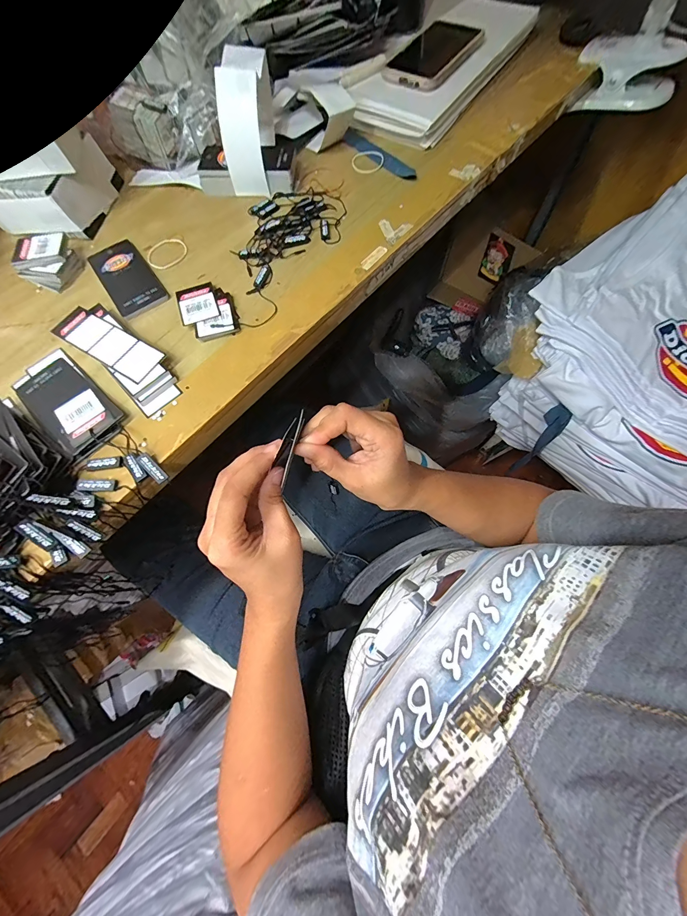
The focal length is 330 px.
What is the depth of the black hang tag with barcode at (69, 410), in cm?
29.1
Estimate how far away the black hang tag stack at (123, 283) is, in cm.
35.0
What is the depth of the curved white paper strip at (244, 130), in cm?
36.4
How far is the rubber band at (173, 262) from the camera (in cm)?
36.2
